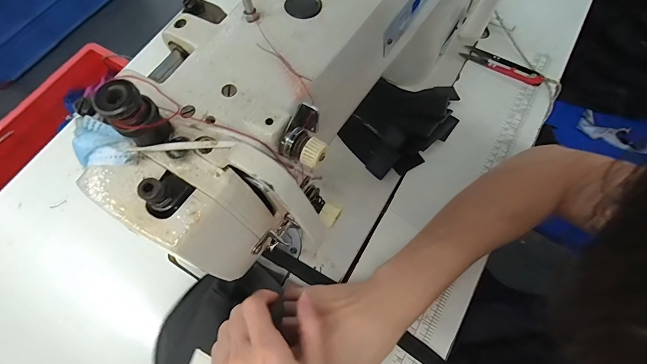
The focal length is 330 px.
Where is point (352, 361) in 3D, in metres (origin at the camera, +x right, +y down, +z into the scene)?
(0.024, 0.148, 0.272)

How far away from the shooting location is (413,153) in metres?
0.371

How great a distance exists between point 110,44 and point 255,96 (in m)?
2.033

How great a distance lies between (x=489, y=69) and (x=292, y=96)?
1.202 feet

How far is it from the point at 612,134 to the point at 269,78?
0.780m

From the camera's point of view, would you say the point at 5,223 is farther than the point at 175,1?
No

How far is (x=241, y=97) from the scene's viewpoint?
0.536 feet

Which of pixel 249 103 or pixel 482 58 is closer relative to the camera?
pixel 249 103

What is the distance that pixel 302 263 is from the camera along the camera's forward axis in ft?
1.123

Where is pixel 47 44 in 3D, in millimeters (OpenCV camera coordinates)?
(-1327, -663, 1584)

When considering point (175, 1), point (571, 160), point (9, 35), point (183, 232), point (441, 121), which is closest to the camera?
point (183, 232)

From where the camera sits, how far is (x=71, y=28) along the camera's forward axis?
5.410 ft

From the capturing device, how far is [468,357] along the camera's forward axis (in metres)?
0.426

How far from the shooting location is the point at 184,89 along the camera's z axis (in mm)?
167

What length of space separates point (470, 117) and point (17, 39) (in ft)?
6.478

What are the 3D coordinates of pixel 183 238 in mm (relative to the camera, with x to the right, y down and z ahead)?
(-62, 25, 145)

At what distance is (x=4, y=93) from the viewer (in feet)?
4.993

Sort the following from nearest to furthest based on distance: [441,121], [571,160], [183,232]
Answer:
[183,232]
[571,160]
[441,121]

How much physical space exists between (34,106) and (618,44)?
132.7 centimetres

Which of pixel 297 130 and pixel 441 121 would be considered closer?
pixel 297 130

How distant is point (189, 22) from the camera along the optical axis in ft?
0.635

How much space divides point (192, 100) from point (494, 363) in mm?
464

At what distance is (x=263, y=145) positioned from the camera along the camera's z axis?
160mm
